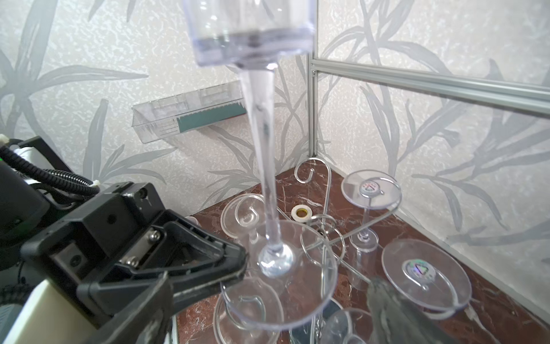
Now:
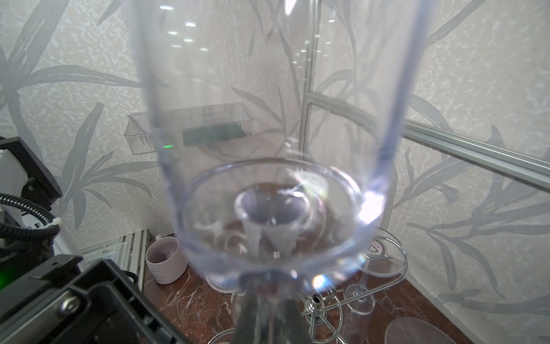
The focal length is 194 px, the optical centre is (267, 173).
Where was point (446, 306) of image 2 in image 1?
[453, 247]
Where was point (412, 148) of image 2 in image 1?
[411, 98]
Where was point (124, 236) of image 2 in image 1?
hidden
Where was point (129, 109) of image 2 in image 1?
[132, 102]
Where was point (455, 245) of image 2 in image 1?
[459, 188]
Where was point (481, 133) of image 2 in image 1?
[479, 70]
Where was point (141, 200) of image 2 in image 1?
[157, 188]
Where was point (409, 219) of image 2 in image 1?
[413, 170]
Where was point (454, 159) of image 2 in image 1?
[454, 102]
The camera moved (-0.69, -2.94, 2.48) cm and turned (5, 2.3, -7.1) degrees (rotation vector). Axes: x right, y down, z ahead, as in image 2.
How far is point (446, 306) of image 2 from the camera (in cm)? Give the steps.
Same point in image 1: (453, 247)
Lens distortion: small, but non-square pixels can throw off triangulation
Depth ≈ 51.9 cm
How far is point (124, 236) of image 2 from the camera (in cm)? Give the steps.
Same point in image 1: hidden, so can't triangulate
Depth ≈ 72.4 cm
